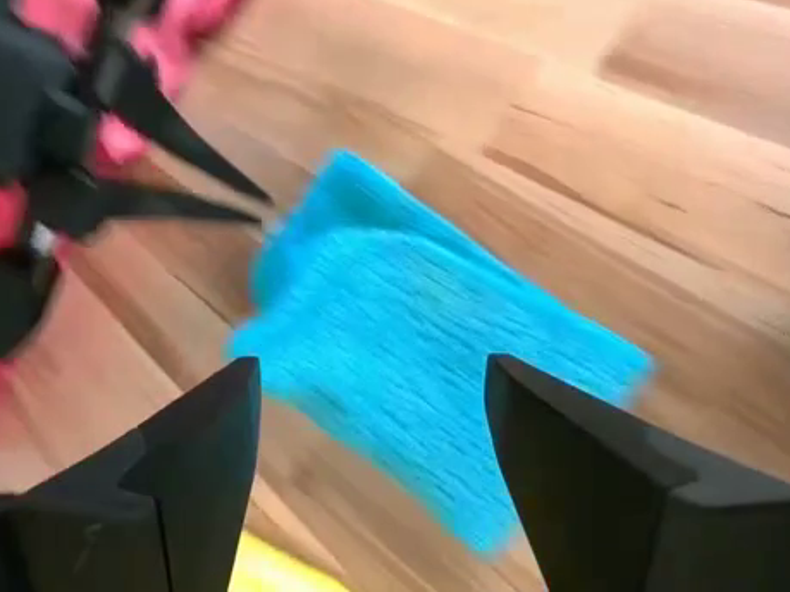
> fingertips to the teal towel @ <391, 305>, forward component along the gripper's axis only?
111 millimetres
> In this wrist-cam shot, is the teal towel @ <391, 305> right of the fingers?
yes
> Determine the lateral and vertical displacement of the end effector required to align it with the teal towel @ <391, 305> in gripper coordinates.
right 15 millimetres, down 30 millimetres
